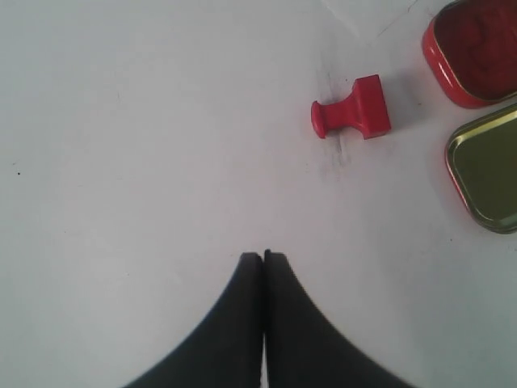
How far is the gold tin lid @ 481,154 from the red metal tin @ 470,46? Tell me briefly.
Just about 84 mm.
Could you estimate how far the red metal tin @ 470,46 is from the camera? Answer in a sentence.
Its depth is about 309 mm.
